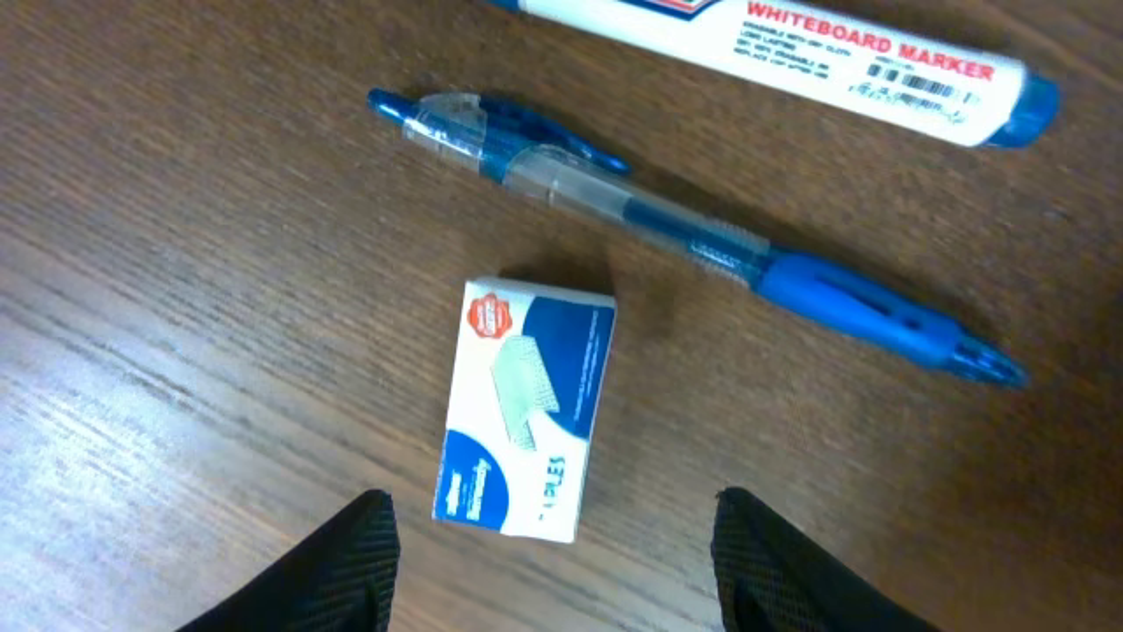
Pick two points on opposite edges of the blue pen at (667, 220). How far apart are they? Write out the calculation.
Actual span ≈ 13.7 cm
Opposite edges: (418, 102), (1019, 387)
Span in pixels = √((1019 − 418)² + (387 − 102)²) = 665 px
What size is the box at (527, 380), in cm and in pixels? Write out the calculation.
Actual span ≈ 5.3 cm
Opposite edges: (503, 532), (542, 286)
Span in pixels = √((542 − 503)² + (532 − 286)²) = 249 px
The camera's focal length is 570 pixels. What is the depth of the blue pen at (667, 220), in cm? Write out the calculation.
Depth = focal length × actual span / span in pixels = 570 × 13.7 / 665 = 11.7 cm
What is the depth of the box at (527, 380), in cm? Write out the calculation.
Depth = focal length × actual span / span in pixels = 570 × 5.3 / 249 = 12.1 cm
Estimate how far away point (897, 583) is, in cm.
13.0
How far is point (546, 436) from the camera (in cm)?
11.7
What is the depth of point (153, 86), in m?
0.133
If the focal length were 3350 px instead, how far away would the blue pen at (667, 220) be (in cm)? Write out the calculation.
Depth = focal length × actual span / span in pixels = 3350 × 13.7 / 665 = 69.0 cm
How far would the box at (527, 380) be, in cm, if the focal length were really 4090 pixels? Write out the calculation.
Depth = focal length × actual span / span in pixels = 4090 × 5.3 / 249 = 87.1 cm
